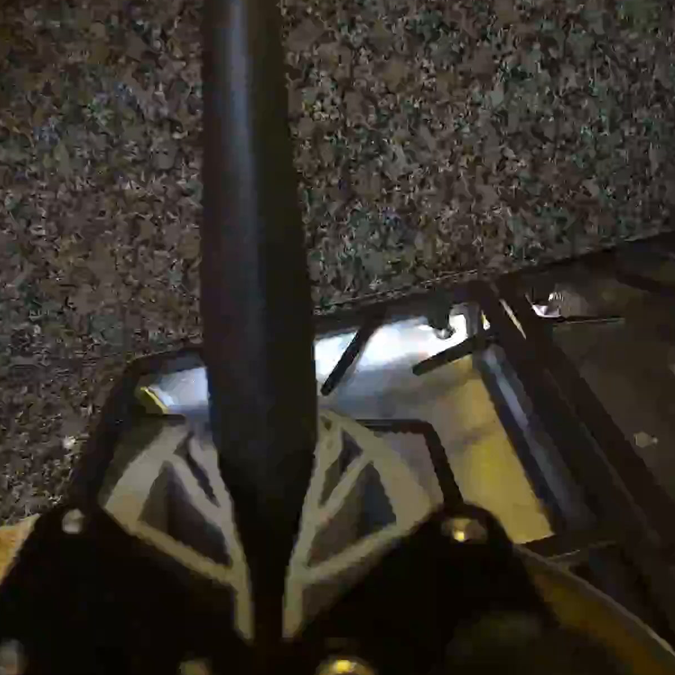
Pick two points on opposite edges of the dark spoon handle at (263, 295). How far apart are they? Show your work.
Real span ≈ 2.1 cm
Opposite edges: (200, 298), (310, 293)
Span in pixels = √((310 − 200)² + (298 − 293)²) = 110 px
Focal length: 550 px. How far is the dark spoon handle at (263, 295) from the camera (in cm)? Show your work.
Depth = focal length × real span ÷ span in pixels = 550 × 2.1 ÷ 110 = 10.5 cm
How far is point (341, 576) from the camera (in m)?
0.072
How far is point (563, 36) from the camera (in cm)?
40.9
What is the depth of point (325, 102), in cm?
43.4
